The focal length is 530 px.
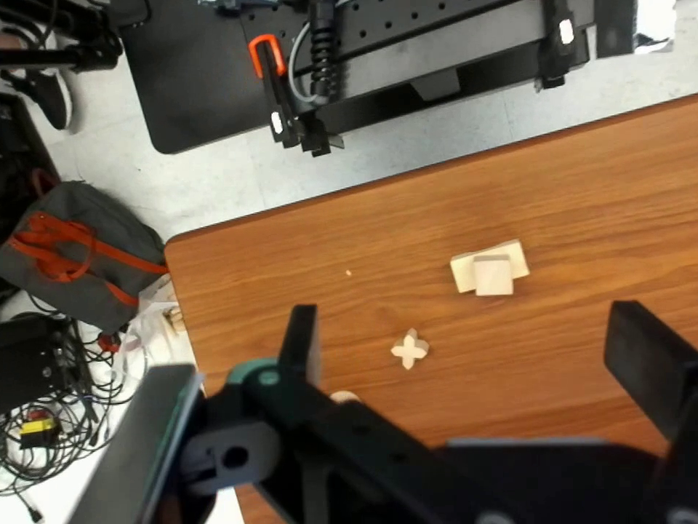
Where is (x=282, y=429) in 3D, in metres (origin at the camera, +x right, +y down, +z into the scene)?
(-0.012, 0.032, 0.101)

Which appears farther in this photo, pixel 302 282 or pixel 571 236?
pixel 302 282

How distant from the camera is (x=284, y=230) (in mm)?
534

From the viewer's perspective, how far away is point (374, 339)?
1.722 ft

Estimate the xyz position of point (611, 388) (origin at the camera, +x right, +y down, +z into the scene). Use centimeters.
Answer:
(23.8, 11.4, 47.1)

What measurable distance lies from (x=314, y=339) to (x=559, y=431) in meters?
0.43

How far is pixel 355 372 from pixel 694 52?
1.05 m

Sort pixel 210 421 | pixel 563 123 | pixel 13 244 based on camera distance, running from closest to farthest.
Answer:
1. pixel 210 421
2. pixel 563 123
3. pixel 13 244

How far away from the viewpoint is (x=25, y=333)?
146.9cm

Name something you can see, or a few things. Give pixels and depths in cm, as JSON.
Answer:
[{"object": "pale cube", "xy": [494, 277], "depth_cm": 42.8}, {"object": "pale arch block", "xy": [462, 274], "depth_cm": 45.9}]

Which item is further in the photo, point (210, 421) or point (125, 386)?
point (125, 386)

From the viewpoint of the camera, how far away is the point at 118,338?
1510 mm

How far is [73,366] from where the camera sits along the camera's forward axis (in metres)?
1.55

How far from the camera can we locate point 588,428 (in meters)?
0.48

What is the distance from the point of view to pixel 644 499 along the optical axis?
0.239 ft

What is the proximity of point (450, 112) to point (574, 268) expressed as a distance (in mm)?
831

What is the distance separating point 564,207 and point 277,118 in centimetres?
27.6

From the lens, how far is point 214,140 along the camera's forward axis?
22.59 inches
